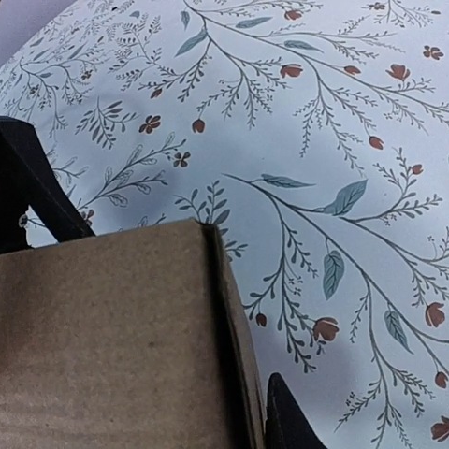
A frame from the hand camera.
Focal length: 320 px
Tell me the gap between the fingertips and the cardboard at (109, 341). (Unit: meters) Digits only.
0.061
